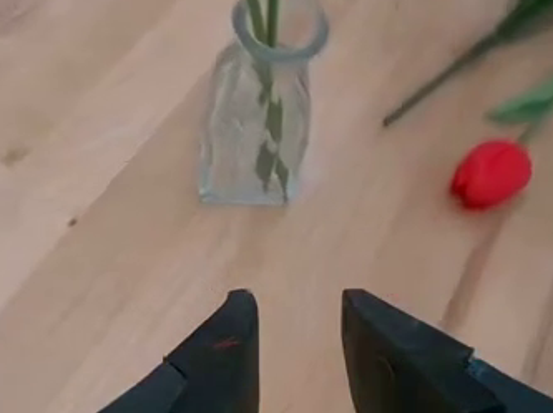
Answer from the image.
1. Looking at the red tulip bud, how wide is it?
4.6 cm.
